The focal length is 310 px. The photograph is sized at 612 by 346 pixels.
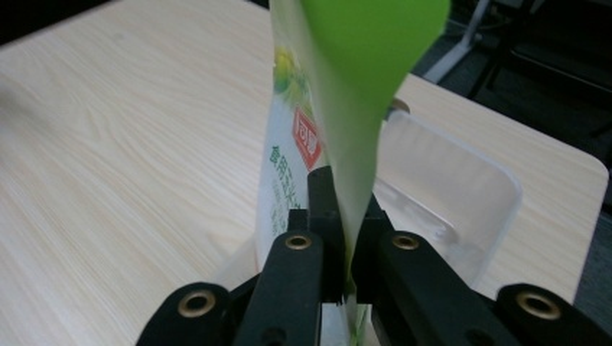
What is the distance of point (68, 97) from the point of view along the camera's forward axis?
432 millimetres

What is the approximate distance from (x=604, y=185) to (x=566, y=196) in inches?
2.04

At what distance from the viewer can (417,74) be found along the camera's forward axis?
4.609ft

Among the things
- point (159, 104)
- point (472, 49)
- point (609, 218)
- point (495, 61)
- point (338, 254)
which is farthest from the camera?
point (472, 49)

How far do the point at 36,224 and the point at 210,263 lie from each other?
192 mm

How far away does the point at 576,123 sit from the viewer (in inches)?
48.57

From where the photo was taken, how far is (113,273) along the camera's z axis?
29.2cm

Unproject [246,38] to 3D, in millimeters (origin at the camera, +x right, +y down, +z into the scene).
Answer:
(-97, -220, 512)

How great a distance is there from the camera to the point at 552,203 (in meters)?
0.34

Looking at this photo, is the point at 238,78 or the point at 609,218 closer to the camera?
the point at 238,78

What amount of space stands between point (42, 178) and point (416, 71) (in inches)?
55.38

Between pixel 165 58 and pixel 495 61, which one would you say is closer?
pixel 165 58

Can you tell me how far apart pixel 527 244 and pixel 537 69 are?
2.616ft

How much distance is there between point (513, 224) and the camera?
32.3 cm

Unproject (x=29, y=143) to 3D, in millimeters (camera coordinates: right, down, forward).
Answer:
(-340, -36, 384)

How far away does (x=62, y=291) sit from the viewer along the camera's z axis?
0.28m

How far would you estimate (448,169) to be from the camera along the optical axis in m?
0.30

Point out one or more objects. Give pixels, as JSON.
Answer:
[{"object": "thin glossy pouch", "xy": [339, 92]}]
